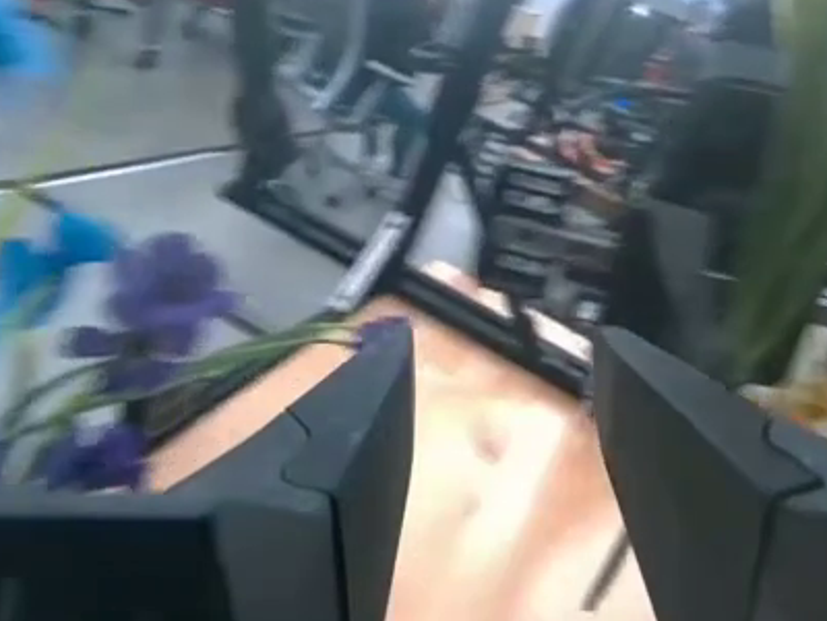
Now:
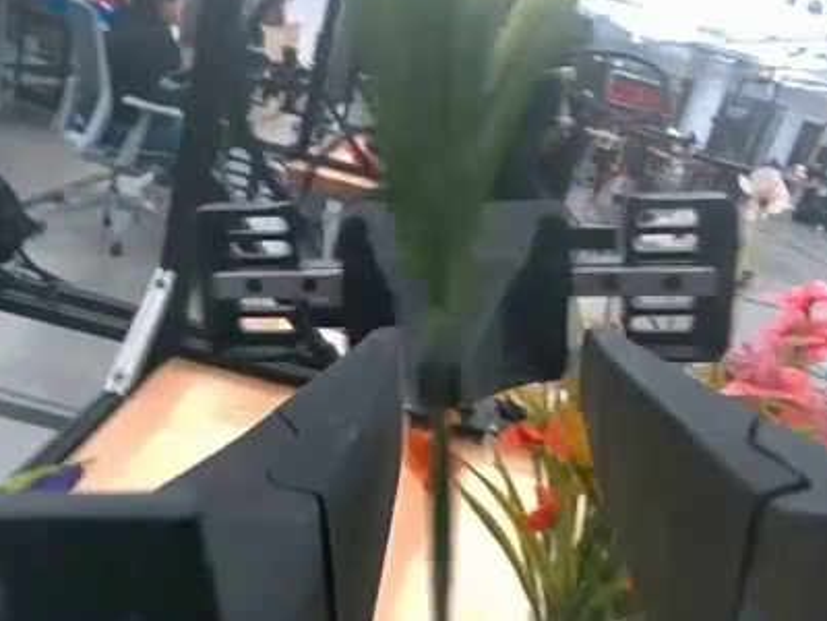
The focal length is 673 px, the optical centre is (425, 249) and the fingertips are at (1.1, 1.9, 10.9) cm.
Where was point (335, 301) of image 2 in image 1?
[604, 267]
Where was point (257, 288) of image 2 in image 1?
[526, 238]
